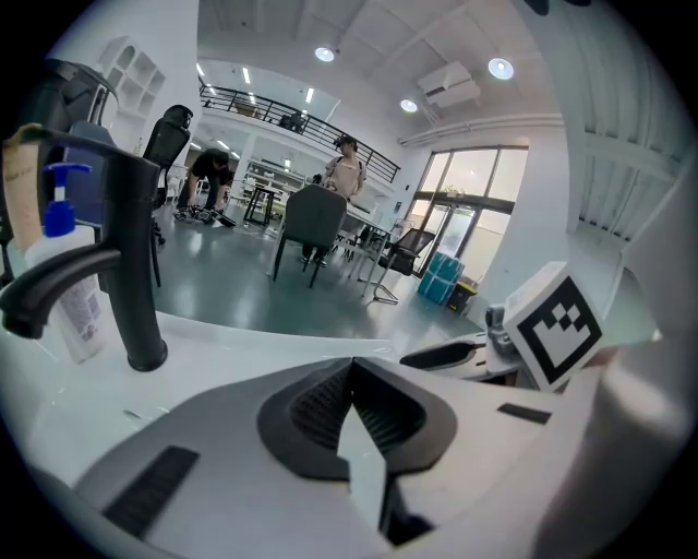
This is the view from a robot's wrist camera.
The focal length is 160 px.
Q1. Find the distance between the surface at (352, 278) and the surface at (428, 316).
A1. 1.08 meters

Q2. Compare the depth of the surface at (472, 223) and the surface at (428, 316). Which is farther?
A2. the surface at (472, 223)

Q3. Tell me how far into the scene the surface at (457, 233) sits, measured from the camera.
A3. 3.60 meters

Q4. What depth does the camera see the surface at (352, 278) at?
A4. 2.11 meters

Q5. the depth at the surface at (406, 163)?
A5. 5.07 meters

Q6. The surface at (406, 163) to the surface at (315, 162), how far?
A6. 3.20 meters

